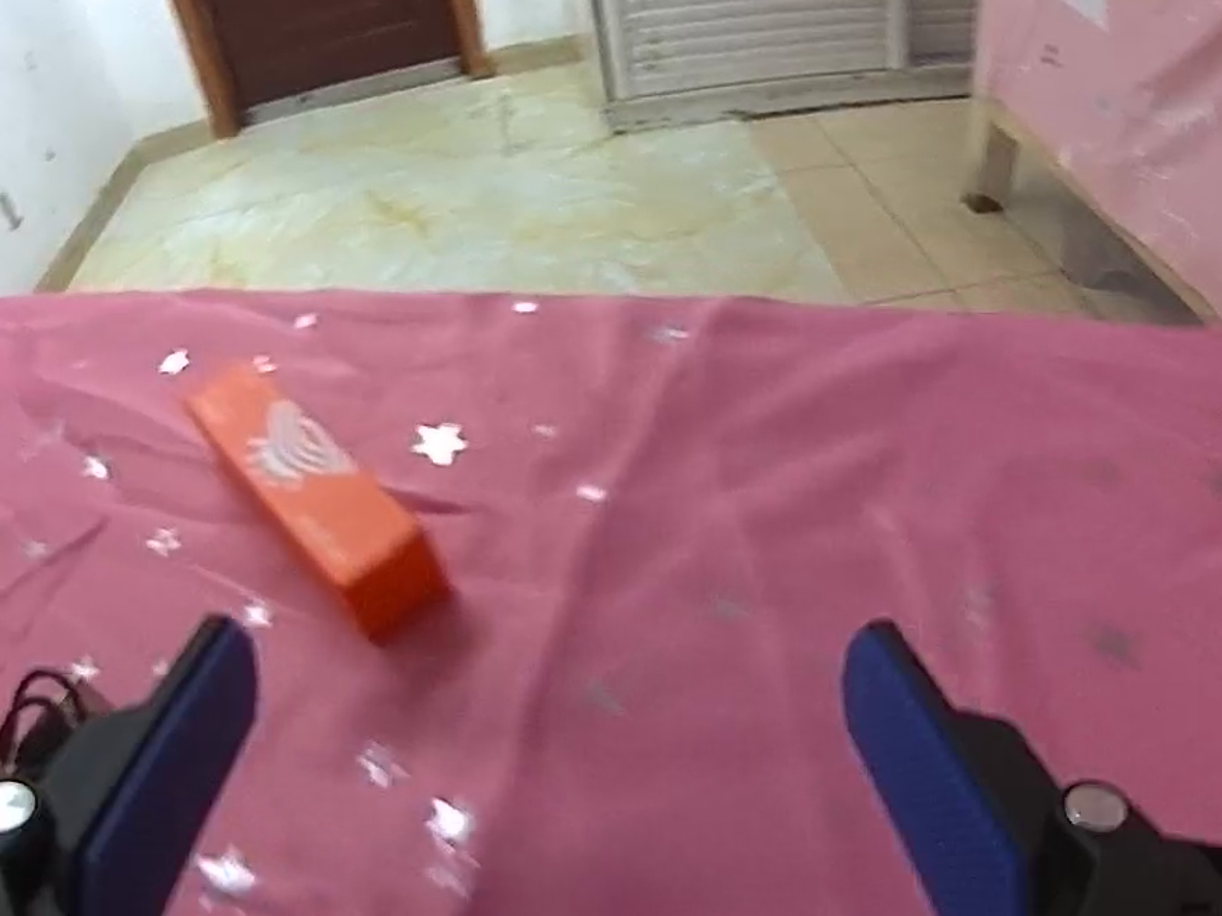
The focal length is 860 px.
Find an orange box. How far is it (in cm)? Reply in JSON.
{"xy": [326, 497], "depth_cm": 19.4}
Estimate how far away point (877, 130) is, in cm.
189.6
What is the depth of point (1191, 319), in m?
1.118
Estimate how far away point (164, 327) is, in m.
0.305
